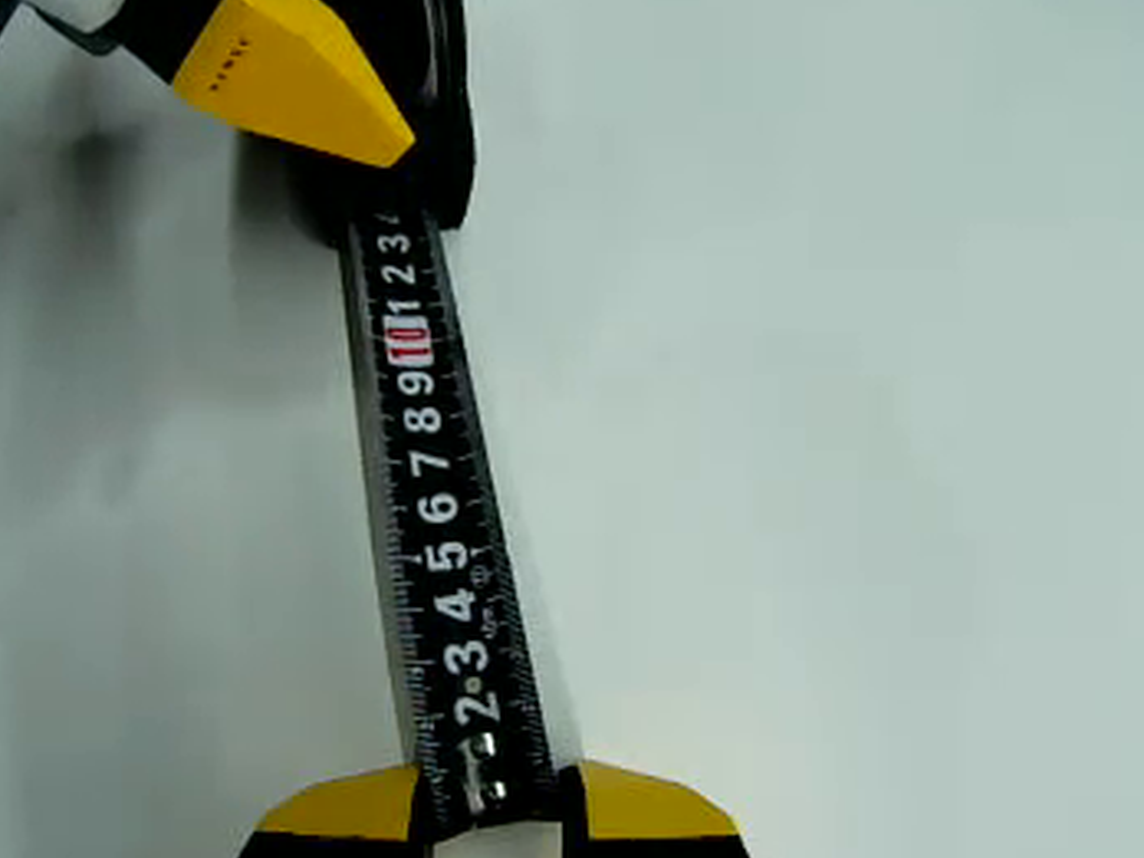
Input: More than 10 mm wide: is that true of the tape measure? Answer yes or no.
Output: Yes
